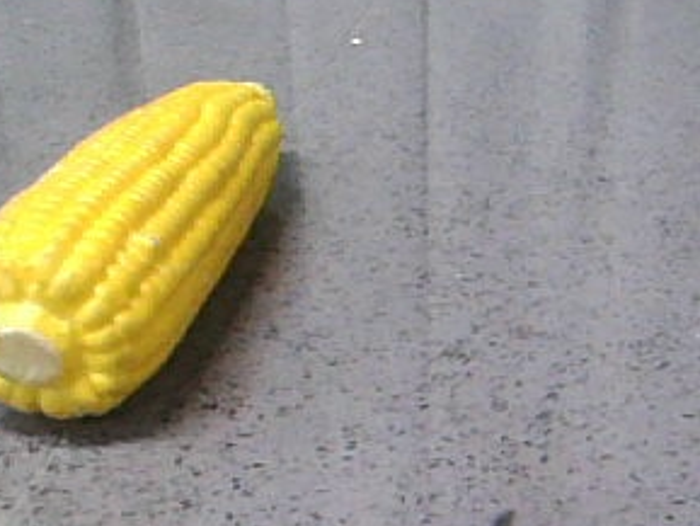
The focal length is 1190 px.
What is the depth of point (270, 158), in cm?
36.5
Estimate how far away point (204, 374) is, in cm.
30.0
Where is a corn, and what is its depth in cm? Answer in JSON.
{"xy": [78, 284], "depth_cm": 25.7}
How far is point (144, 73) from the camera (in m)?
0.516
